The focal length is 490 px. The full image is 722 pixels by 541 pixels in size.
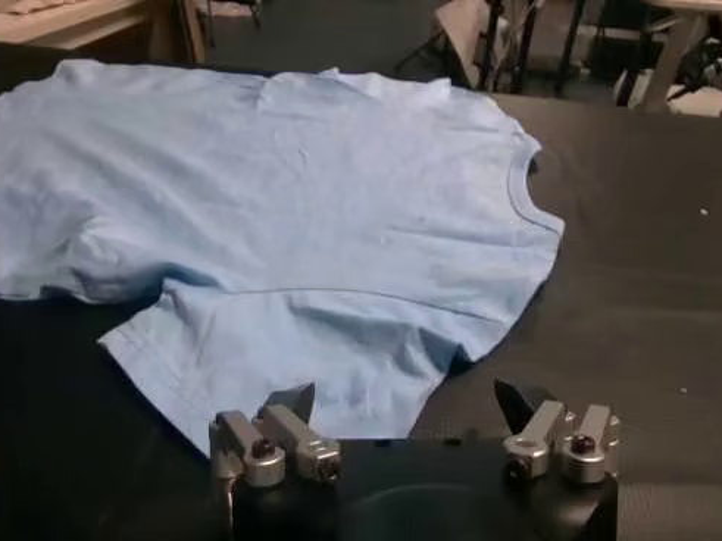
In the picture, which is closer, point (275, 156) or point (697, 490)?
point (697, 490)

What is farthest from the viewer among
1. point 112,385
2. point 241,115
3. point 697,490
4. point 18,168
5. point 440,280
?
point 241,115

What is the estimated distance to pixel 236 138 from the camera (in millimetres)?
472

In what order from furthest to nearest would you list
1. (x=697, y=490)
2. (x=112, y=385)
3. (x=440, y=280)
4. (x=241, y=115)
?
(x=241, y=115), (x=440, y=280), (x=112, y=385), (x=697, y=490)

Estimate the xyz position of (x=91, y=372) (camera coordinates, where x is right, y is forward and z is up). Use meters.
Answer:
(-0.143, 0.261, -0.054)

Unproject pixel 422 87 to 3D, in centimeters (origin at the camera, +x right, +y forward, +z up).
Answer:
(7.6, 59.0, 22.3)

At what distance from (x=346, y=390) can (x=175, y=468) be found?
0.087m

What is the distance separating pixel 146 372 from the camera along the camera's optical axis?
0.257 metres

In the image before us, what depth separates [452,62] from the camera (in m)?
3.307

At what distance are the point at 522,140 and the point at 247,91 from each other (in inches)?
12.51

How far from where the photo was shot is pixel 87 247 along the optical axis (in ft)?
0.995

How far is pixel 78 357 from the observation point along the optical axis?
10.59 inches

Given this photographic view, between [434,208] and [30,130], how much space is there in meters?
0.396

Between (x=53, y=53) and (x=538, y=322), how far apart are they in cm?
70.8

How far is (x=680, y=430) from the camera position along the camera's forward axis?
23.4 centimetres

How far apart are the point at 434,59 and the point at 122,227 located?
3.510 m

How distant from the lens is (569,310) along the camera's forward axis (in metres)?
0.301

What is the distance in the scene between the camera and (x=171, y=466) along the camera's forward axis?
0.221 meters

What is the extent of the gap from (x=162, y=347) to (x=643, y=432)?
0.840ft

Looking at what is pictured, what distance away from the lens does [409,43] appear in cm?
377.3

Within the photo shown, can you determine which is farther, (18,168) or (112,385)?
(18,168)

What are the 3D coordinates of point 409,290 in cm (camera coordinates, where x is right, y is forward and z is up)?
(3.2, 31.0, -1.3)
